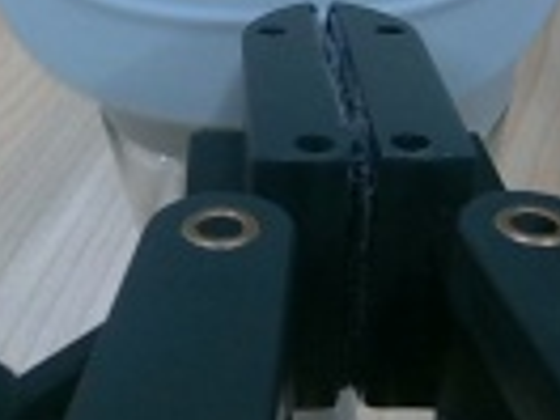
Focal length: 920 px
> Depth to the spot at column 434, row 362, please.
3.5 in
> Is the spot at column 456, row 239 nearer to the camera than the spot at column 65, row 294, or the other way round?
the spot at column 456, row 239
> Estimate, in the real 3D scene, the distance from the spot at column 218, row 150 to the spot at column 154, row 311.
1.2 in
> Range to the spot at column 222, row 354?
2.5 in
